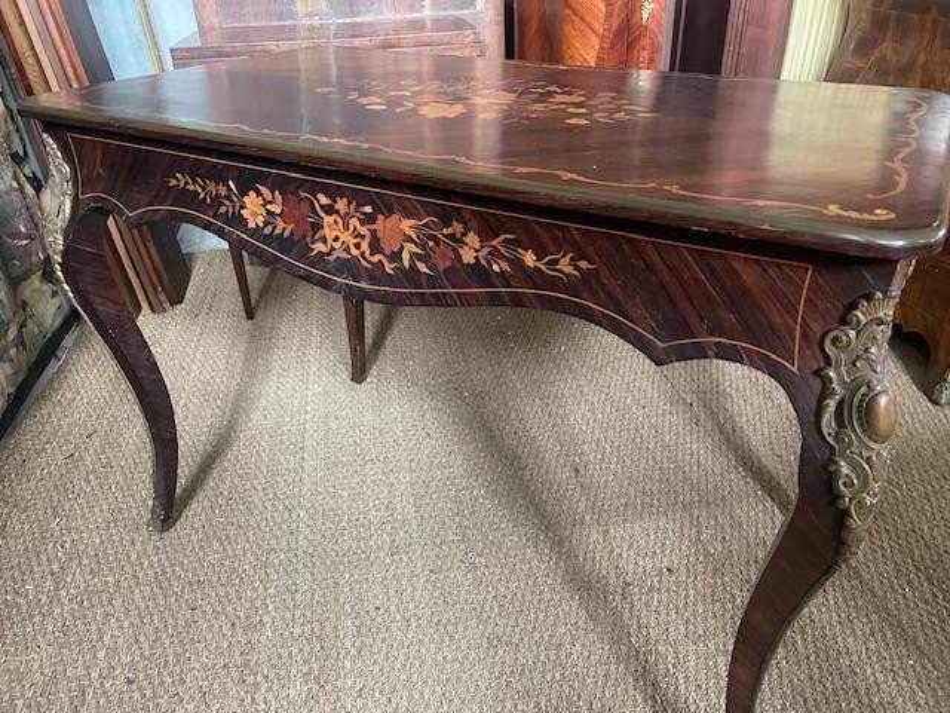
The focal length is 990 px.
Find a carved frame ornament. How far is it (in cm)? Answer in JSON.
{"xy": [858, 412], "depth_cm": 107.5}
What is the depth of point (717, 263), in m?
1.119
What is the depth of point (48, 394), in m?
2.400
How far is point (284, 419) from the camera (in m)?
2.268
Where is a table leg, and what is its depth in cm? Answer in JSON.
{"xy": [125, 351], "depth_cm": 175.0}
